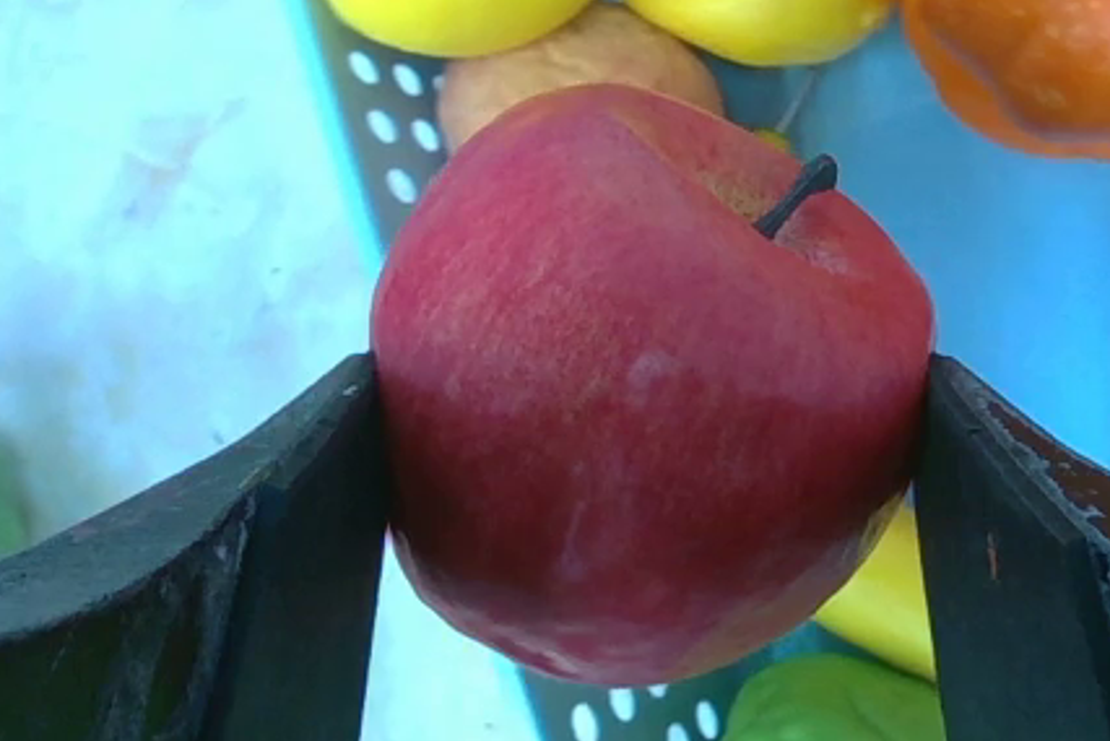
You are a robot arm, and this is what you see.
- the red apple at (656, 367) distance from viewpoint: 114 millimeters
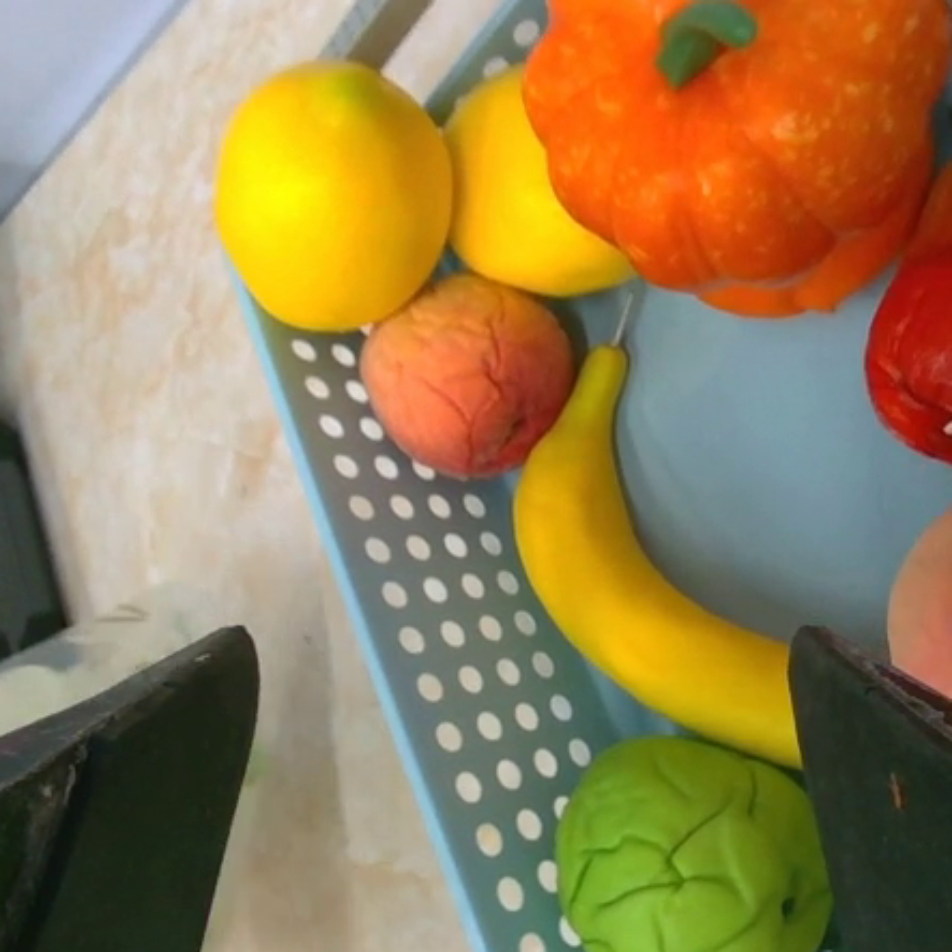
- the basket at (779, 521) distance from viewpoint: 269 millimeters
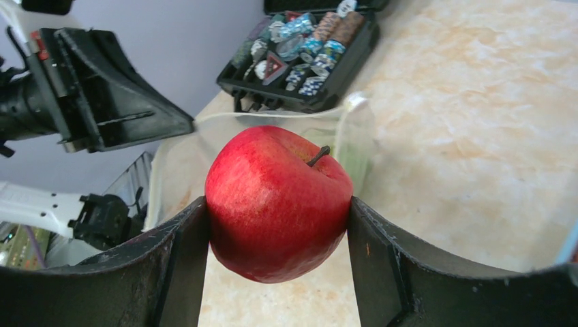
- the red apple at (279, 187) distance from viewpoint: 118 millimeters
